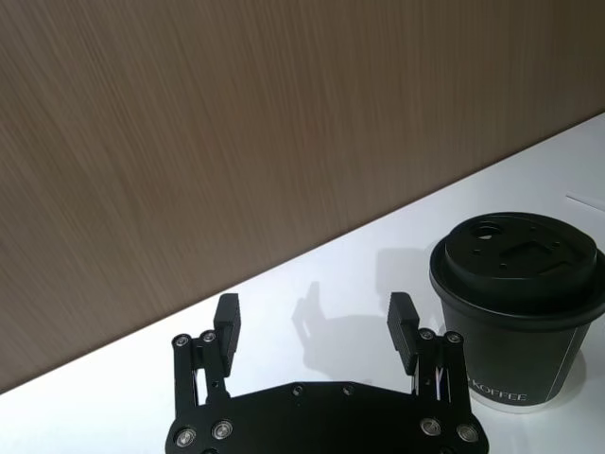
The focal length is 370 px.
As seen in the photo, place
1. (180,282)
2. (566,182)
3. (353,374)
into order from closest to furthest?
(353,374), (180,282), (566,182)

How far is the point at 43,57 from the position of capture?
0.265 metres

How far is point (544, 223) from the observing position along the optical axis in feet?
0.681

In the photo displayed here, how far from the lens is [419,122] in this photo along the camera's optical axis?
43.9 centimetres

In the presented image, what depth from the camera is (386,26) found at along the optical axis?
0.372 meters

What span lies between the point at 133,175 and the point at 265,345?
0.188m

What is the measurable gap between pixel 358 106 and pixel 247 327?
0.254 metres

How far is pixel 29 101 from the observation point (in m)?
0.272

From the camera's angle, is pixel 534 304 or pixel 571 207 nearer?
pixel 534 304

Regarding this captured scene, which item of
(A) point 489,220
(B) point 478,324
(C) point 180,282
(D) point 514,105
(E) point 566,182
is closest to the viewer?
(B) point 478,324

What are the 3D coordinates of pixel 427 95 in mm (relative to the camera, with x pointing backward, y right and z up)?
(-428, 146, 155)

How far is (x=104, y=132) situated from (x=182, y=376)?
24.0cm

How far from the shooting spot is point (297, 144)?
1.253ft

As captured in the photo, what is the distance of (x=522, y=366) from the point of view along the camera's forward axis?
200 mm

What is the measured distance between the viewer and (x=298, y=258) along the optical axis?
1.395 feet

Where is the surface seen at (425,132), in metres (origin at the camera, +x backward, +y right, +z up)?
(-0.450, 0.151, 0.116)

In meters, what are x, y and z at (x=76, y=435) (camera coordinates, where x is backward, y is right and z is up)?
(-0.283, -0.173, -0.159)

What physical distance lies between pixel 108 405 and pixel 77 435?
0.027m

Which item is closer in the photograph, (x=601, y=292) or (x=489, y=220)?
(x=601, y=292)

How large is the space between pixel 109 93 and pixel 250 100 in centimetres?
11.7

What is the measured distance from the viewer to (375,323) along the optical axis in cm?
31.8
